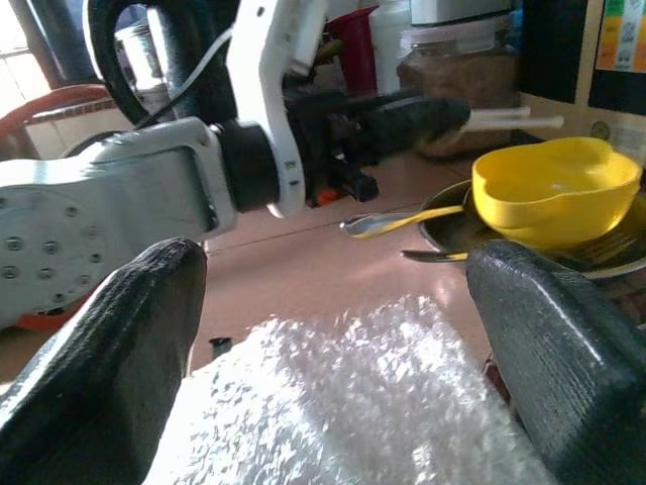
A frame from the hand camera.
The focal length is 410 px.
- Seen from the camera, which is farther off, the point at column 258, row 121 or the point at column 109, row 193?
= point at column 258, row 121
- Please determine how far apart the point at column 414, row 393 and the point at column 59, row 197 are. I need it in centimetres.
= 16.2
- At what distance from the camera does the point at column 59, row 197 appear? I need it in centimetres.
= 15.2
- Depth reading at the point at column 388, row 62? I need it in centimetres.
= 57.0
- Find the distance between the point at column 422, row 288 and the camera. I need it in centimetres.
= 28.5
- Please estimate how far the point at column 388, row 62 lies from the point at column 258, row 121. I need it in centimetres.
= 43.8
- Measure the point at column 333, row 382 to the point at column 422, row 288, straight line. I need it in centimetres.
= 11.9
